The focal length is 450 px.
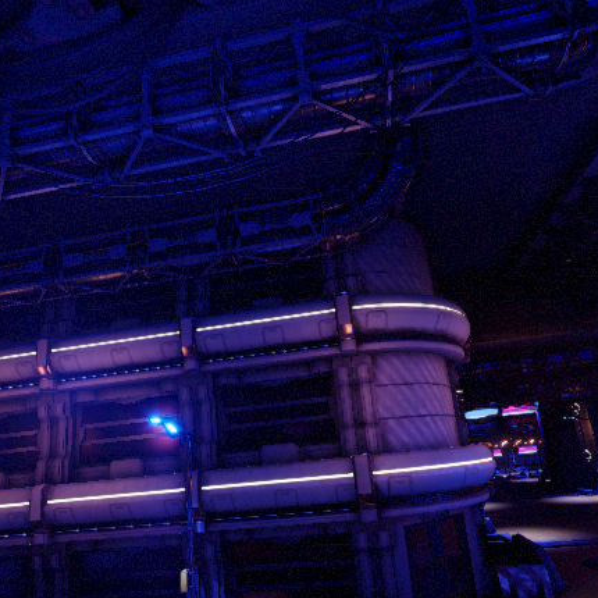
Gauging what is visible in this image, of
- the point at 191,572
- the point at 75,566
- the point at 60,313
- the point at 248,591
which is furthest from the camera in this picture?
the point at 60,313

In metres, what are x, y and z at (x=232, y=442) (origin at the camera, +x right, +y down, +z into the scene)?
(-2.10, 4.60, 13.60)

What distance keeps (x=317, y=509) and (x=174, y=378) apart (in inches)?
242

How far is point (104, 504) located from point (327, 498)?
6525 mm

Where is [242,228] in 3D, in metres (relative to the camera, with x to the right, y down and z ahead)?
(-1.45, -1.72, 11.76)

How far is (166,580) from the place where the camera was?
12.5 meters

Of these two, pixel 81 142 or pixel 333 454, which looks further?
pixel 333 454

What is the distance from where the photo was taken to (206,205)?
14318 mm

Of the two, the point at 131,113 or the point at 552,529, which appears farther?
the point at 552,529

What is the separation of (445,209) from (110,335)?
1201cm

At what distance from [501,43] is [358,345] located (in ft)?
26.5

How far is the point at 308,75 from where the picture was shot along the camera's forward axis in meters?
7.09

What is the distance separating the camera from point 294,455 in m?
12.8

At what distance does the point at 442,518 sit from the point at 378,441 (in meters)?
3.55

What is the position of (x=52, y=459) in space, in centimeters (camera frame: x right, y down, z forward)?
(-808, 529, 1396)

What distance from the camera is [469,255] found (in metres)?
19.7

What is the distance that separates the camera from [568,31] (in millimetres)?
6556

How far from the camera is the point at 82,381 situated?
14118mm

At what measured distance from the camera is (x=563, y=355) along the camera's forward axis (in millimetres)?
23074

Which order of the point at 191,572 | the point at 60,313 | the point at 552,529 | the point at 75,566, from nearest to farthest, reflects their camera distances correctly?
the point at 191,572 → the point at 75,566 → the point at 60,313 → the point at 552,529

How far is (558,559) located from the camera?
16.3m

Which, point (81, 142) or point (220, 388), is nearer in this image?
point (81, 142)

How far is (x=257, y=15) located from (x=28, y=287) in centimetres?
894
